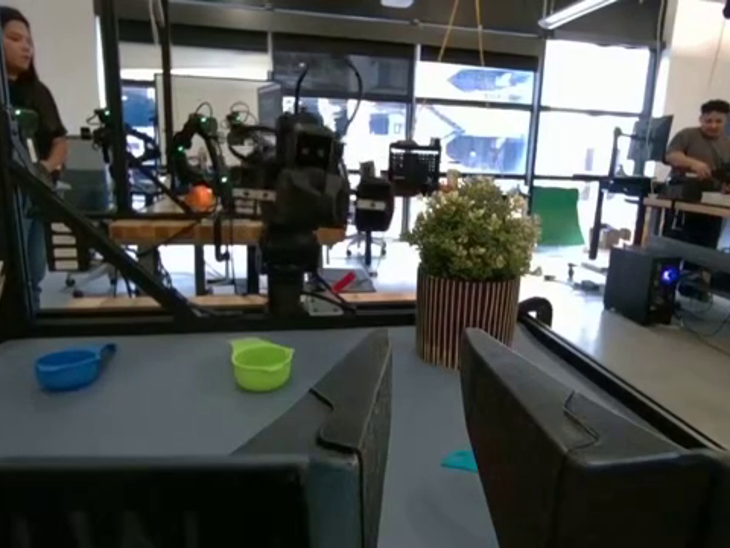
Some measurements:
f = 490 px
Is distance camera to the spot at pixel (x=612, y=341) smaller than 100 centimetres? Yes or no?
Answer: no
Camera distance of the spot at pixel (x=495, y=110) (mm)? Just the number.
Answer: 4094
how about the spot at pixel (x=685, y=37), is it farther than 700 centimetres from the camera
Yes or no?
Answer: no
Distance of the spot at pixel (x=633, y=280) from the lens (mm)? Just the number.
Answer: 3118
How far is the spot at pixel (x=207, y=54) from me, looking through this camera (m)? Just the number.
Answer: 3.822
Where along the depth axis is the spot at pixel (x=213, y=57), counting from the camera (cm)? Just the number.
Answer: 382.8
